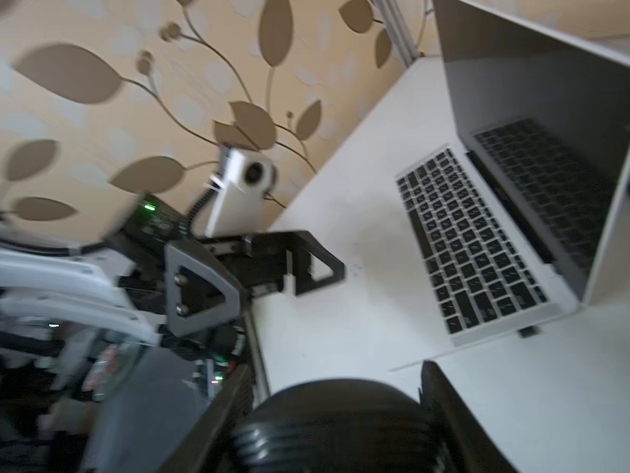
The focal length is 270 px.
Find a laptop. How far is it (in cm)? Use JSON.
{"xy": [511, 199], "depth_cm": 30.0}
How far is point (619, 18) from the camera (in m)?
0.350
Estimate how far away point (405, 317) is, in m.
0.338
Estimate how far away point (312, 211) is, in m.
0.612
